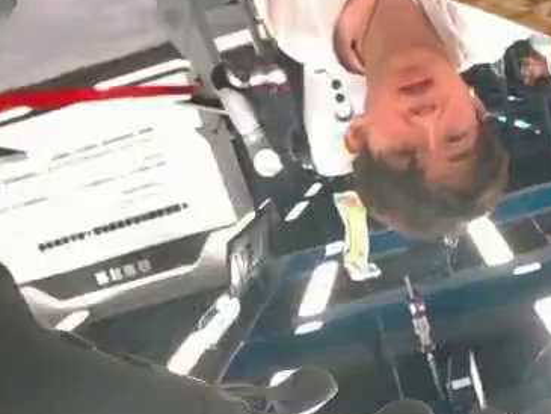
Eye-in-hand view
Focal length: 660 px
[request] How much extra depth does the point at (156, 256) have over the point at (308, 92)?
[reply] Close to 5.06 m.
[request] How far is the point at (156, 256) from the point at (314, 153)?
[reply] Best guess: 5.20 m.
[request] Distance of the point at (257, 117) from the lens?
[reply] 2.14 m, roughly.
[request] What's the z-distance of the point at (314, 153) from the camera?
[reply] Somewhere near 2.12 m.
